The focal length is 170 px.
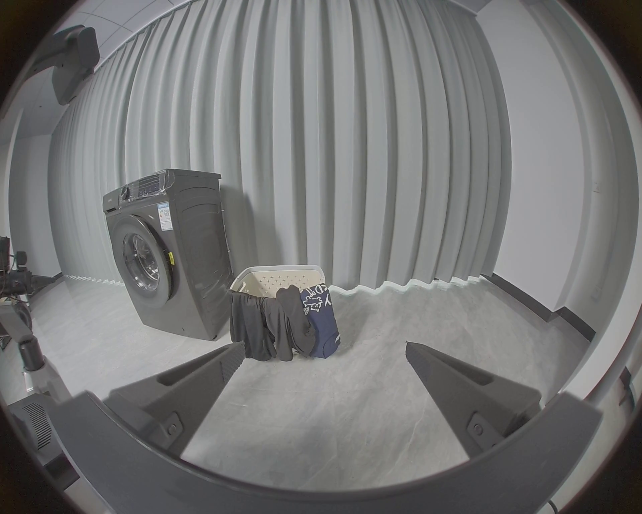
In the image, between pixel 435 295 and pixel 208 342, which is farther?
pixel 435 295

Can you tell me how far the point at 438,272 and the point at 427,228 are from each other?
40.1 centimetres

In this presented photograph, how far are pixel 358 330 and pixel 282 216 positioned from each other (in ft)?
2.746

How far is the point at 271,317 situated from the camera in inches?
23.73

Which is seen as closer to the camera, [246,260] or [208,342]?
[208,342]

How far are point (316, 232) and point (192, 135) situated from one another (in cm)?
112.2

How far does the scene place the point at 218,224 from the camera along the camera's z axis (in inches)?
34.93

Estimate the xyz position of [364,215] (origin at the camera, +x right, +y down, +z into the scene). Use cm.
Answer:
(29.3, -27.8, 113.6)

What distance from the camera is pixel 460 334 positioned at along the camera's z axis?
0.762 m

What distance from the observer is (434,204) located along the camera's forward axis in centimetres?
107.7

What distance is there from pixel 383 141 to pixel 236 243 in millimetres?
1163

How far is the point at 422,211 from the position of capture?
1090mm

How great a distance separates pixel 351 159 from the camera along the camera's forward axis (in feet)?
3.138

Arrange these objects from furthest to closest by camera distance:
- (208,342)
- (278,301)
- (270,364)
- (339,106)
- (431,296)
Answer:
(431,296), (339,106), (208,342), (270,364), (278,301)

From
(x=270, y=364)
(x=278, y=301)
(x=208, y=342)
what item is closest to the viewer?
(x=278, y=301)

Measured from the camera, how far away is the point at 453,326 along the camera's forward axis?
2.734 ft

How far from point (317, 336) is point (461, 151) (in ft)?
4.950

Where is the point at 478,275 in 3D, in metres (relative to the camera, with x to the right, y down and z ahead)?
(1.484, 0.182, 1.293)

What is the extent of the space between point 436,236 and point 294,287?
3.594ft

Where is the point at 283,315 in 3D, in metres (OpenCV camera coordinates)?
(-0.133, 0.209, 0.590)

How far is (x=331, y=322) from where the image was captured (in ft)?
2.066

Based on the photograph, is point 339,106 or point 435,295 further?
point 435,295

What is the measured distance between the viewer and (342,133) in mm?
936
